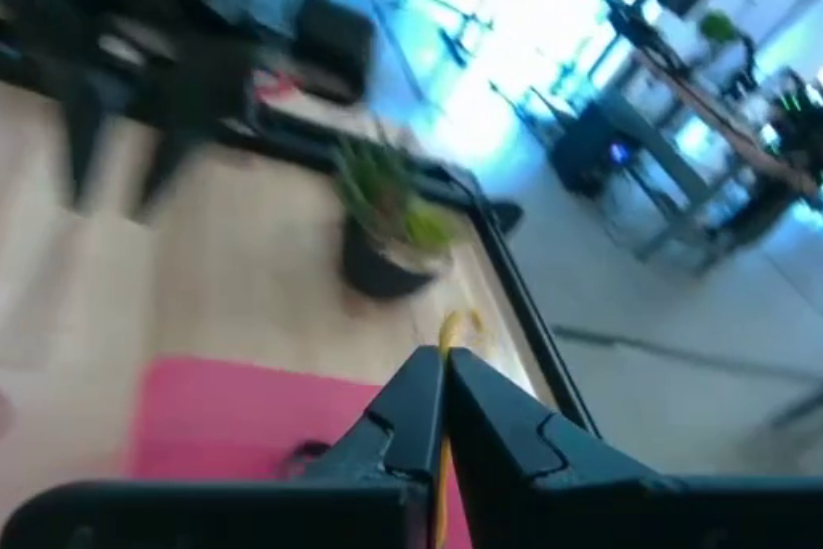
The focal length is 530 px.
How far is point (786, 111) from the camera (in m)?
3.03
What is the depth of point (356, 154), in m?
0.44
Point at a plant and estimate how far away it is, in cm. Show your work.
Pixel: (401, 219)
Endpoints: (357, 221), (411, 183)
Size in pixels = sqrt((411 - 357)^2 + (221 - 183)^2) = 66 px
Actual size: about 5.5 cm
Distance from the camera = focal length * actual size / size in pixels = 530 * 5.5 / 66 = 44.2 cm
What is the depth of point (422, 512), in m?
0.04
